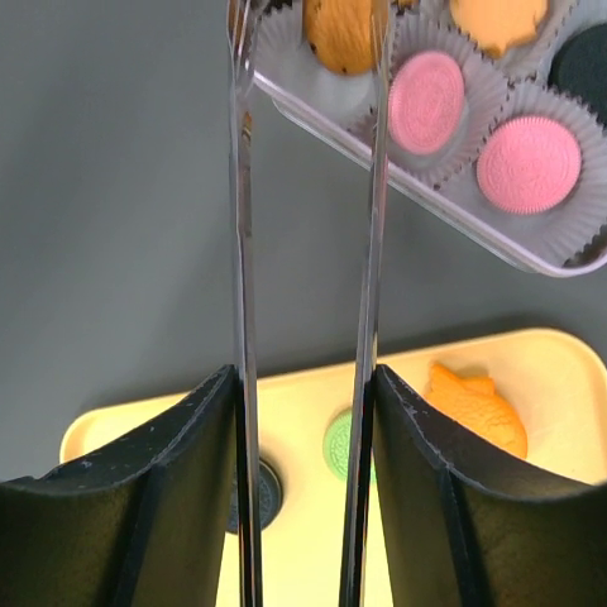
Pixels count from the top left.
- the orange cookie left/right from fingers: right 0.016 metres
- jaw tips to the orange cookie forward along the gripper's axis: 0.164 metres
